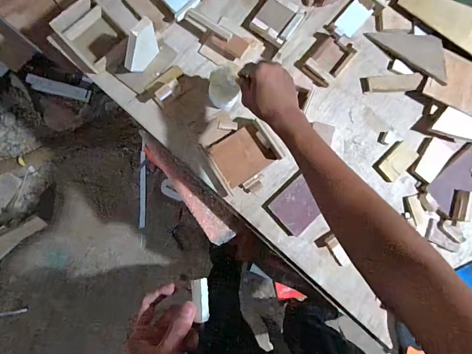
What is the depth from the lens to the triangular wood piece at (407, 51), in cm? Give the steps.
Edge pixels: (363, 34), (447, 79)
Physical size across the view ≈ 22.2 cm
Size in the image = √((447 - 363)² + (79 - 34)²) = 95 px
Focal length ≈ 320 px
Depth = focal length × physical size / size in the image = 320 × 22.2 / 95 = 74.8 cm
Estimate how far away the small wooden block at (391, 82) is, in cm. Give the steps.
Edge pixels: (361, 85), (421, 81)
Physical size across the view ≈ 14.2 cm
Size in the image = √((421 - 361)² + (85 - 81)²) = 60 px
Depth = focal length × physical size / size in the image = 320 × 14.2 / 60 = 75.7 cm
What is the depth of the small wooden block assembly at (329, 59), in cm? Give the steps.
Edge pixels: (351, 43), (316, 85)
Physical size across the view ≈ 12.6 cm
Size in the image = √((351 - 316)² + (85 - 43)²) = 55 px
Depth = focal length × physical size / size in the image = 320 × 12.6 / 55 = 73.3 cm
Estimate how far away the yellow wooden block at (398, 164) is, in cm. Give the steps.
Edge pixels: (411, 146), (381, 177)
Physical size across the view ≈ 9.7 cm
Size in the image = √((411 - 381)² + (177 - 146)²) = 43 px
Depth = focal length × physical size / size in the image = 320 × 9.7 / 43 = 72.2 cm
